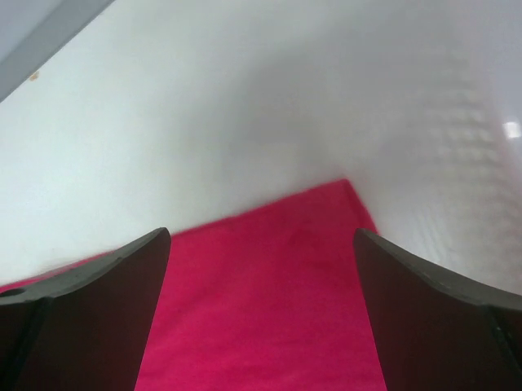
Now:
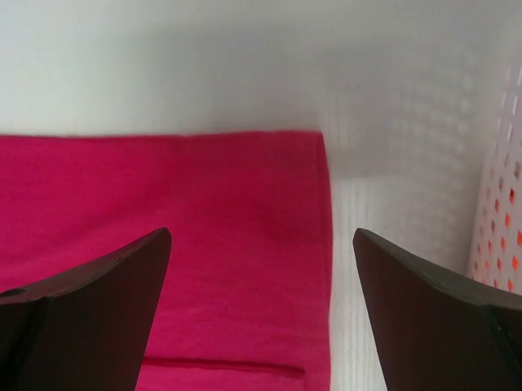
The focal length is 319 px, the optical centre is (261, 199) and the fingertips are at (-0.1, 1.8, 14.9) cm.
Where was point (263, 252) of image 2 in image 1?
[334, 305]
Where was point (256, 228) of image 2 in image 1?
[319, 283]
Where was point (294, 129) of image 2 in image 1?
[323, 184]
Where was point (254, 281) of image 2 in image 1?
[335, 336]
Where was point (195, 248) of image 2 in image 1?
[272, 314]
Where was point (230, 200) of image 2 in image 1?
[288, 262]
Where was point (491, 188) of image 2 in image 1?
out of view
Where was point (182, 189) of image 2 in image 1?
[245, 262]
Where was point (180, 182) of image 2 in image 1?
[242, 257]
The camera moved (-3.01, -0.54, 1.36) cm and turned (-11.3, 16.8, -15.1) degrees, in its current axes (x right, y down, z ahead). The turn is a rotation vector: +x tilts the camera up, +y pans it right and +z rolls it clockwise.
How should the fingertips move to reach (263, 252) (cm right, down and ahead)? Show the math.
Match in image 1: (334, 305)
Lens distortion: small
Corrected for the turn = (334, 305) rotated by (11.3, -16.8, 15.1) degrees = (219, 240)
Parallax in x = 219 - 263 = -44 px
Pixels from centre = 219 - 261 = -42 px
Depth = (focal length * move right - pixels from centre * move ahead) / parallax = (319 * (-3.01) - (-42) * 1.36) / (-44) = (-960.19 - (-57.12)) / (-44) = -903.07 / (-44) = 20.5 cm
Right of the camera = (x - centre x) * depth / focal length = (263 - 261) * 20.5 / 319 = 0.1 cm
Down from the camera = (y - centre y) * depth / focal length = (252 - 199) * 20.5 / 319 = 3.4 cm
Offset = (right, down, depth) - fingertips = (0.1, 3.4, 20.5) - (-0.1, 1.8, 14.9) = (0.2, 1.6, 5.6) cm
Is that point where the fingertips would close? no
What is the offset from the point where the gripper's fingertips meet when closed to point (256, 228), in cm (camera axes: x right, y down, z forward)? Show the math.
Match in image 1: (319, 283)
Lens distortion: small
Corrected for the turn = (319, 283) rotated by (11.3, -16.8, 15.1) degrees = (210, 218)
Parallax in x = 210 - 256 = -46 px
Pixels from centre = 210 - 261 = -51 px
Depth = (focal length * move right - pixels from centre * move ahead) / parallax = (319 * (-3.01) - (-51) * 1.36) / (-46) = (-960.19 - (-69.36)) / (-46) = -890.83 / (-46) = 19.4 cm
Right of the camera = (x - centre x) * depth / focal length = (256 - 261) * 19.4 / 319 = -0.3 cm
Down from the camera = (y - centre y) * depth / focal length = (228 - 199) * 19.4 / 319 = 1.8 cm
Offset = (right, down, depth) - fingertips = (-0.3, 1.8, 19.4) - (-0.1, 1.8, 14.9) = (-0.2, 0.0, 4.5) cm
Is that point where the fingertips would close? no
